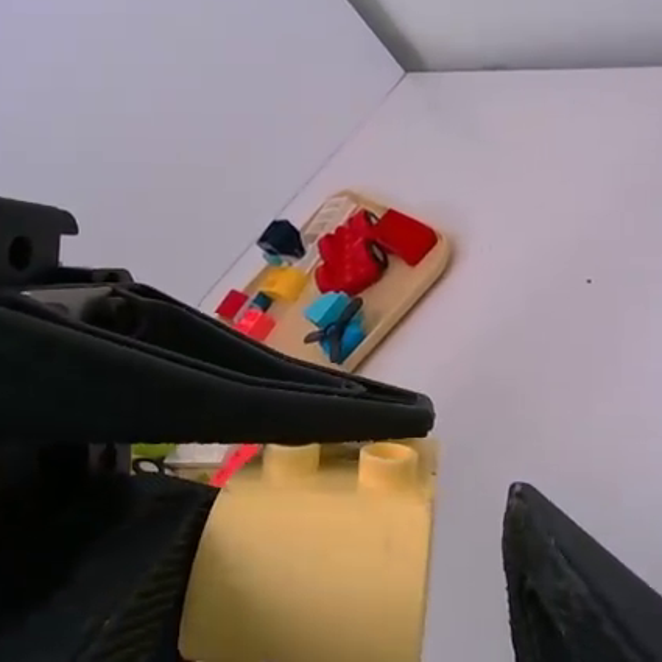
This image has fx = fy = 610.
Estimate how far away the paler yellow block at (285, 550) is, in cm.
8.2
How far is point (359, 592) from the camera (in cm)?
8.1
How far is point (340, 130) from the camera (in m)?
0.800
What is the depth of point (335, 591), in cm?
8.1
